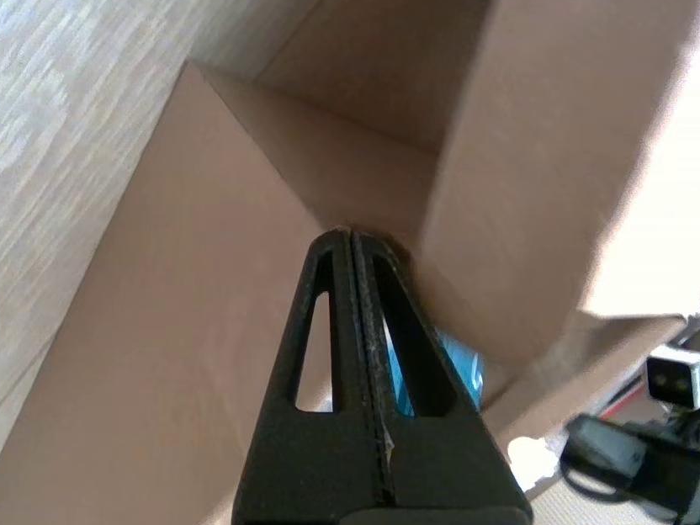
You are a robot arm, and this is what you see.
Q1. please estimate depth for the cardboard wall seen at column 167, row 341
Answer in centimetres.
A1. 18.1cm

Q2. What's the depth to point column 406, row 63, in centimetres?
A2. 23.7cm

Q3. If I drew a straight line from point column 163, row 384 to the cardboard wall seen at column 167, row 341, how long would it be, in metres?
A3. 0.015m

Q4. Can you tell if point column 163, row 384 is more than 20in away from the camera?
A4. nope

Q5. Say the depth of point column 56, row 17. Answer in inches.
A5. 5.7in

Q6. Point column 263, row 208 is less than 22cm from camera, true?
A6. yep

